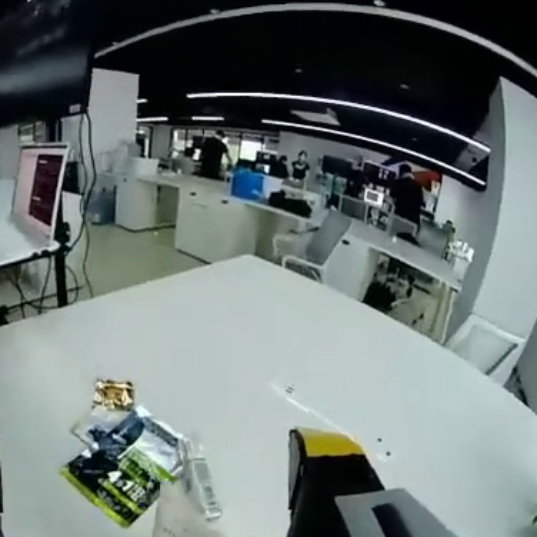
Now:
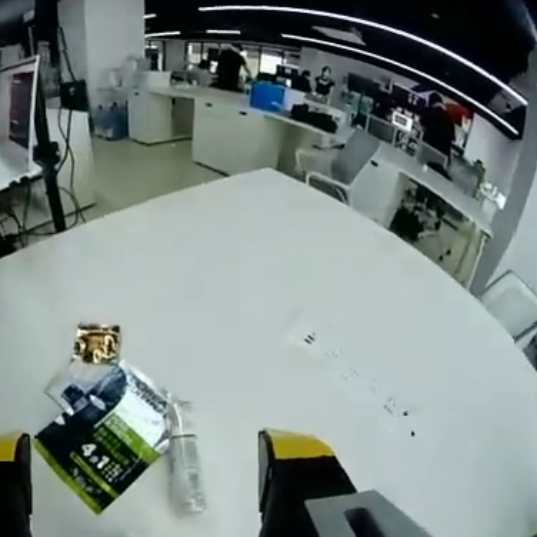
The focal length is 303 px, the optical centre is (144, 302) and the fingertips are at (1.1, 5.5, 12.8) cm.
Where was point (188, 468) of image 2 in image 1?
[202, 483]
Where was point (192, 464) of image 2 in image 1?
[205, 480]
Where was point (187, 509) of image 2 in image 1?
[205, 516]
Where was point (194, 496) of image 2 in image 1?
[210, 505]
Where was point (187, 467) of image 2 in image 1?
[201, 482]
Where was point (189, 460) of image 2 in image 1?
[202, 477]
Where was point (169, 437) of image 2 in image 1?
[183, 463]
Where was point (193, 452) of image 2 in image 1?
[205, 471]
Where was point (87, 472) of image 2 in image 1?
[114, 493]
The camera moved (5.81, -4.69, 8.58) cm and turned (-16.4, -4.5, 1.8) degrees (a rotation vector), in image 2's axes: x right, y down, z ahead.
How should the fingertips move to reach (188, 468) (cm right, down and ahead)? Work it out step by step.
Match in image 1: (202, 483)
Lens distortion: too large to triangulate
Depth by eye: about 26.2 cm
Right of the camera: about 4.3 cm
Down from the camera: about 16.3 cm
From the fingertips = (right, down, depth) - fingertips = (4.3, 16.3, 26.2) - (1.1, 5.5, 12.8) = (3.2, 10.8, 13.4) cm
Between the fingers? no
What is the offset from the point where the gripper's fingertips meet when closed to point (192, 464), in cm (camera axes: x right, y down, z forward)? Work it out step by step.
Match in image 1: (205, 480)
Lens distortion: too large to triangulate
Depth by eye: about 26.4 cm
Right of the camera: about 4.7 cm
Down from the camera: about 16.0 cm
From the fingertips = (right, down, depth) - fingertips = (4.7, 16.0, 26.4) - (1.1, 5.5, 12.8) = (3.6, 10.5, 13.6) cm
Between the fingers? no
